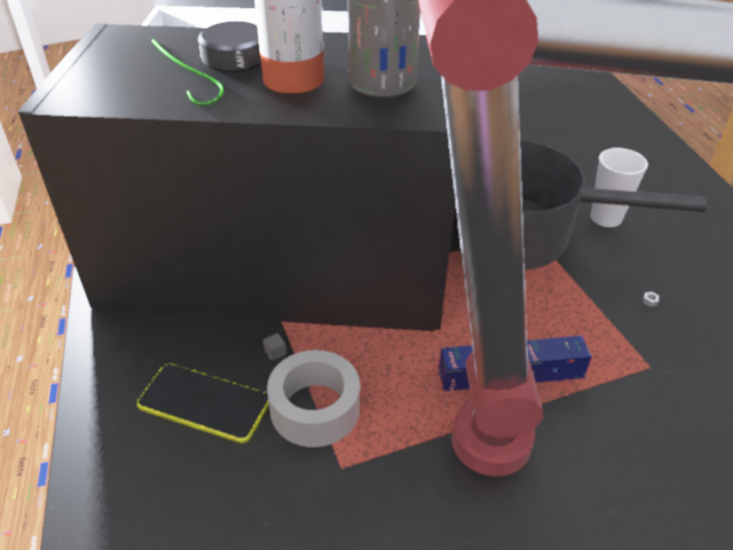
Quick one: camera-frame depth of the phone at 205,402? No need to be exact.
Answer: 887 mm
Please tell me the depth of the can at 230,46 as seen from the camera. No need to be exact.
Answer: 852 mm
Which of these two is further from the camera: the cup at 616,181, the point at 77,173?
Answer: The cup at 616,181
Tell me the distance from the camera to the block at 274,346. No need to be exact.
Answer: 940 mm
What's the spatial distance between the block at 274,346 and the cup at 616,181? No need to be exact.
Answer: 595 mm
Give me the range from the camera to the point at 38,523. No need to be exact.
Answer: 1562 mm
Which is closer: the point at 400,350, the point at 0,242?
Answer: The point at 400,350
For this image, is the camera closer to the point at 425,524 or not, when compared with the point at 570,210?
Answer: Yep
